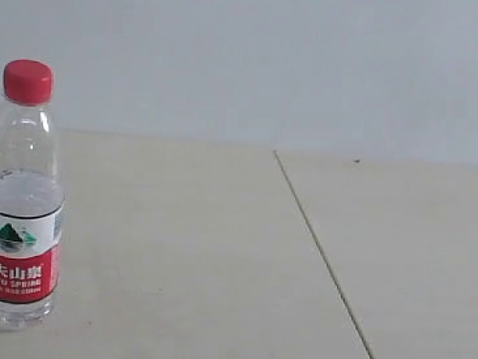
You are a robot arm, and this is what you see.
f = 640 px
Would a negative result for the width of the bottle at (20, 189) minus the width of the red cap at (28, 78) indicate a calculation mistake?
yes
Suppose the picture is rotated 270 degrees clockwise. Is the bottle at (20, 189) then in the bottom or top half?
bottom
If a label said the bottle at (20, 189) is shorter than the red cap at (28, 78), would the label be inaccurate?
yes
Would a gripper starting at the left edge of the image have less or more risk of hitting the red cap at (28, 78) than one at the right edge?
more
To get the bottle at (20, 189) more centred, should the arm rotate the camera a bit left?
yes
